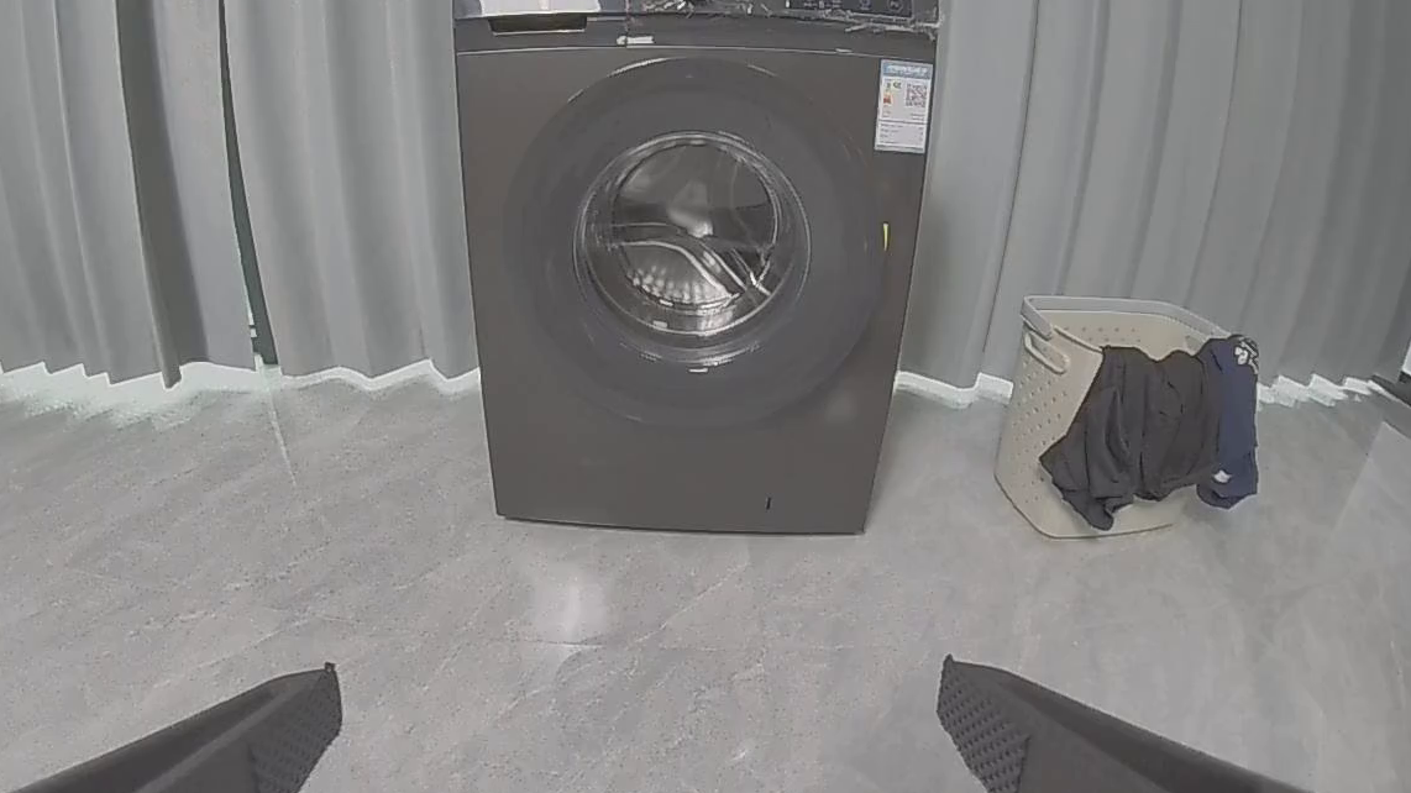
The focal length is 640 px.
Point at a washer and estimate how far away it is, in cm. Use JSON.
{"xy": [696, 134], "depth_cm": 75.8}
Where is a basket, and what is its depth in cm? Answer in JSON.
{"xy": [1066, 345], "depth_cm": 86.9}
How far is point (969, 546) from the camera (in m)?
0.950
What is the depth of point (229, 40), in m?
1.170
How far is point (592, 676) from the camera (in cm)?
75.5
